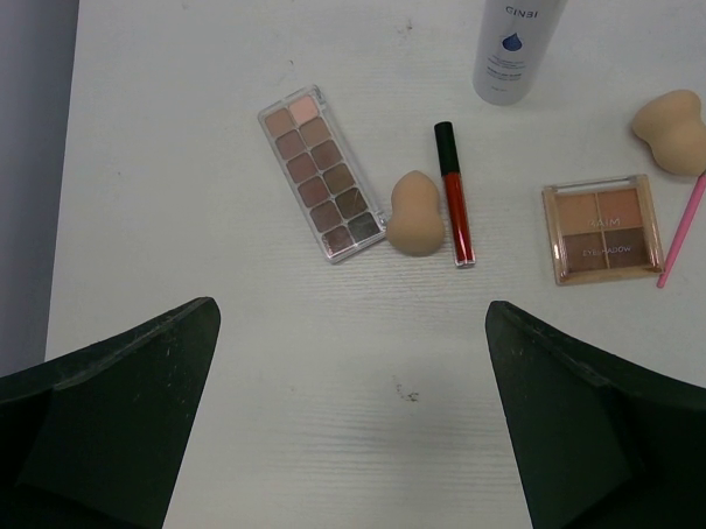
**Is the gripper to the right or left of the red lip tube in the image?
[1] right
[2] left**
2

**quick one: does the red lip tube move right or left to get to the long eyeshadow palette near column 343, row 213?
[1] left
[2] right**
1

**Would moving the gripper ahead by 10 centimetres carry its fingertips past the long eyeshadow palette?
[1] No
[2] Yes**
1

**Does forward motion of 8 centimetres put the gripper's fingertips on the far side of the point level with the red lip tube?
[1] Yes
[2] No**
2

